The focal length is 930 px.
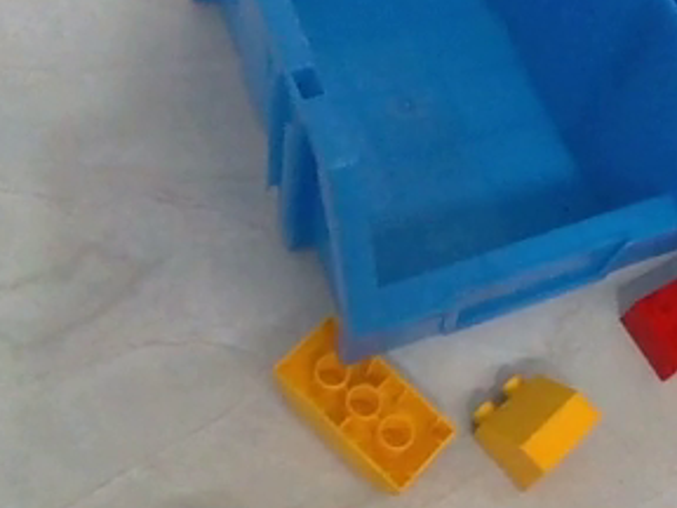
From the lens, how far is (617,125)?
374 mm

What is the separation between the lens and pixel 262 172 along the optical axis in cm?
40.1

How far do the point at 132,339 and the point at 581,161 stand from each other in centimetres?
20.6

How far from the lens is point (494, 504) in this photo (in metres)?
0.349

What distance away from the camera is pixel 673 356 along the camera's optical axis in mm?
363

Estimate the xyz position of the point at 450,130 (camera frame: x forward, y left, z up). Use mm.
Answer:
(415, -51, 56)

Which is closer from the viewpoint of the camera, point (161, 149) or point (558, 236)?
point (558, 236)

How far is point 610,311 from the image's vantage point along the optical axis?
15.22 inches

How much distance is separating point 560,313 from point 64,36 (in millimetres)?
252

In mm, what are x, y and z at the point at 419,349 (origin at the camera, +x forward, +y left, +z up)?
(373, -33, -38)

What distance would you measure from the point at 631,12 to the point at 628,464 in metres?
0.176

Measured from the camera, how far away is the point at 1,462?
0.343 m

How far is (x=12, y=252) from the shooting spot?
376 mm

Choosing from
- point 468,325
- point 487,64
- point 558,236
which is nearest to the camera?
point 558,236

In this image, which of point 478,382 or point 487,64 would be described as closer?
point 478,382

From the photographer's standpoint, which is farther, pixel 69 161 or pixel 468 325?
pixel 69 161

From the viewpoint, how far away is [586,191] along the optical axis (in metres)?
0.406

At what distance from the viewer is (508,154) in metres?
0.412

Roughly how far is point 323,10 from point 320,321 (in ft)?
0.511

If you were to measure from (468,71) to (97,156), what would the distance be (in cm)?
17.2

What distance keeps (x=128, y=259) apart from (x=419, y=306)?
0.127 metres

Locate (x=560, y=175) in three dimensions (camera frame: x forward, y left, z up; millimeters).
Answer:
(409, -101, 36)

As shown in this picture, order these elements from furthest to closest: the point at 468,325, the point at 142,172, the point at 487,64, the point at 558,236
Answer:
the point at 487,64, the point at 142,172, the point at 468,325, the point at 558,236
